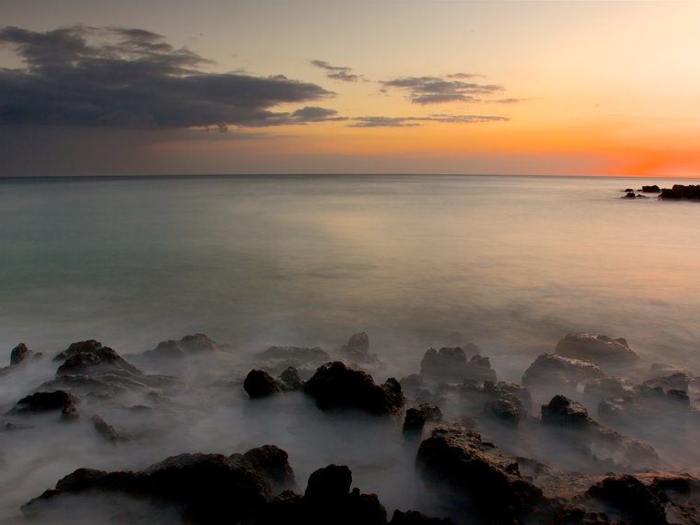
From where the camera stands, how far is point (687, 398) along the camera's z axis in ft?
16.5

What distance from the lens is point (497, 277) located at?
40.3 ft

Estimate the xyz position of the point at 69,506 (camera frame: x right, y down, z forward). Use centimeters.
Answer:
(-188, 165, 372)

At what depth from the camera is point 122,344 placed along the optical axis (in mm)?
7829

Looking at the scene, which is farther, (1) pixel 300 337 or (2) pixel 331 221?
(2) pixel 331 221

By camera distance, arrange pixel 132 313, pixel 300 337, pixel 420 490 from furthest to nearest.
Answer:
pixel 132 313 > pixel 300 337 > pixel 420 490

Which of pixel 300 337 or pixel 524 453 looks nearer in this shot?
pixel 524 453

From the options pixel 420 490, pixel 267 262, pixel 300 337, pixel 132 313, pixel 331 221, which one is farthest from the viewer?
pixel 331 221

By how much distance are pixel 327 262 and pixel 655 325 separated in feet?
27.3

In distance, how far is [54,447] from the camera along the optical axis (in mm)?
4539

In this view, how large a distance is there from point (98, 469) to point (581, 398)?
4426mm

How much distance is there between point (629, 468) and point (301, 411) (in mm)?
2830

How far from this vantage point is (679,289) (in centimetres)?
1069

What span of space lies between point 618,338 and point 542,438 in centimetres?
326

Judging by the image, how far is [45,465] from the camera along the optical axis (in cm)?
431

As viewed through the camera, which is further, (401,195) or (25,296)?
(401,195)

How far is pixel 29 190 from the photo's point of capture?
71.7m

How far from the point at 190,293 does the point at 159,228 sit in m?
13.8

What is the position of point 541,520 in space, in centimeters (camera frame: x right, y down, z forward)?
(124, 166, 336)

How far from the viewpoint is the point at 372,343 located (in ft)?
25.0

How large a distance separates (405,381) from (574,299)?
18.9 ft

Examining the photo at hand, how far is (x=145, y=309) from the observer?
31.8 feet

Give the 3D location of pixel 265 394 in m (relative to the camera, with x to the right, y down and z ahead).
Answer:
(-0.82, 1.30, 5.31)
